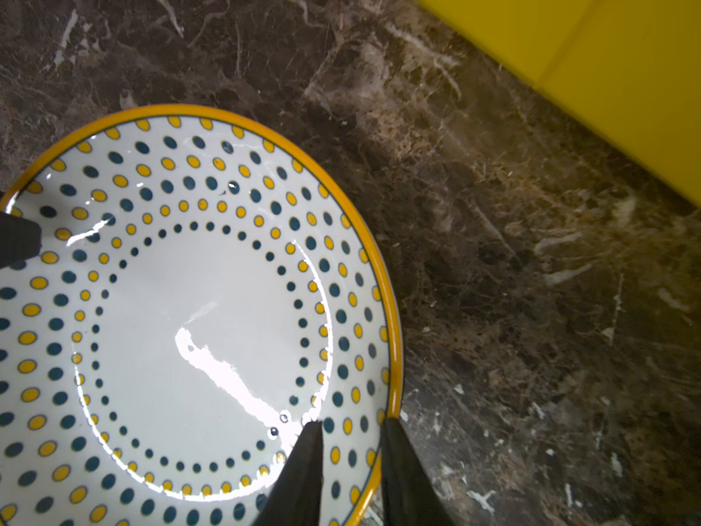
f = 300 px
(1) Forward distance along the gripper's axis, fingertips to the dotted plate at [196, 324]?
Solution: 7.1 centimeters
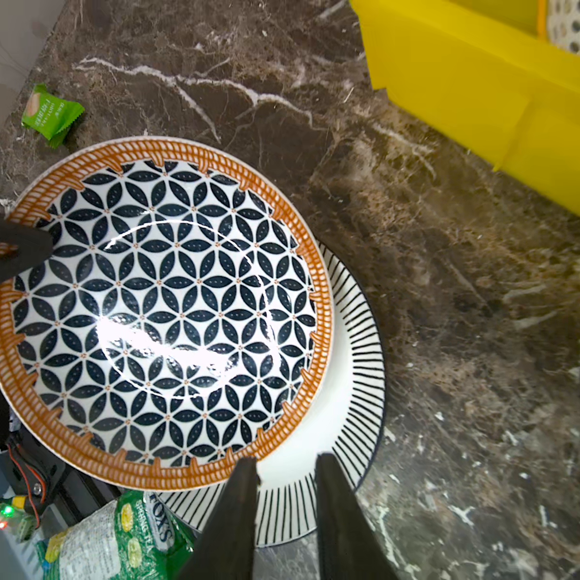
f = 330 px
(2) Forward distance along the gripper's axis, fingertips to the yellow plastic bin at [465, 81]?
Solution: 12.4 centimeters
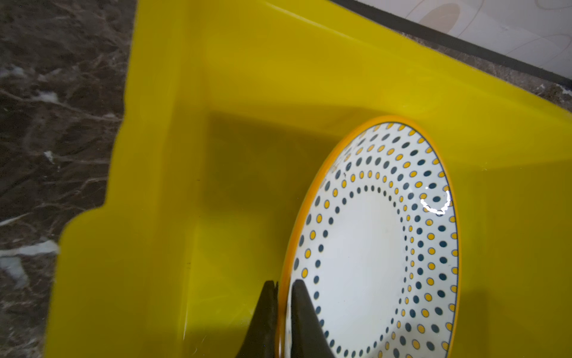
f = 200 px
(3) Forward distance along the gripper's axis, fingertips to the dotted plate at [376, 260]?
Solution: 5.8 centimeters
